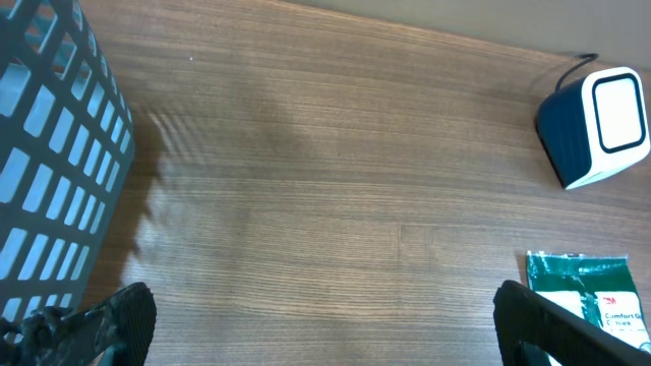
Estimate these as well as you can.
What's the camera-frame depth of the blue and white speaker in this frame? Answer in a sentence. The depth of the blue and white speaker is 36 centimetres.
